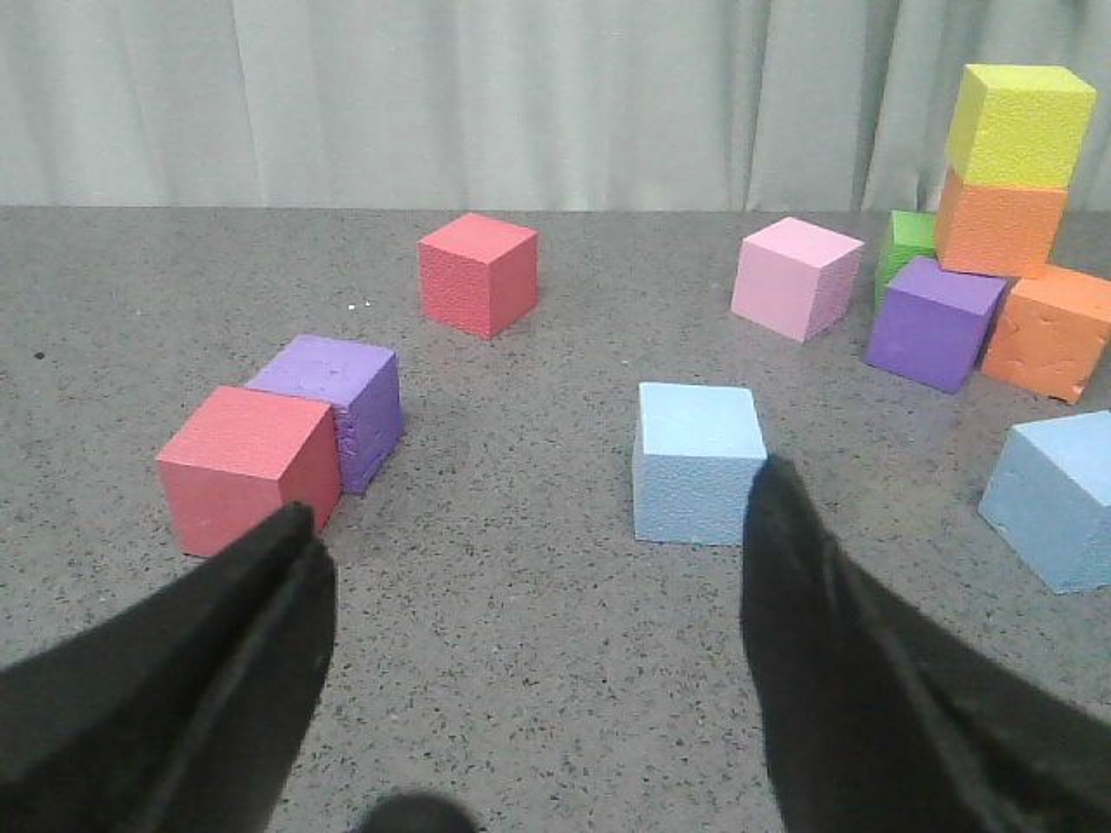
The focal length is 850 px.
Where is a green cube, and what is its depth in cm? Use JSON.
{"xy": [908, 238], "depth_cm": 61.3}
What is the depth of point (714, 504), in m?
0.423
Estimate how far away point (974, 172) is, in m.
0.532
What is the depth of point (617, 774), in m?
0.336
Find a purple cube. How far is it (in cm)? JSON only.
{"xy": [934, 313], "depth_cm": 54.0}
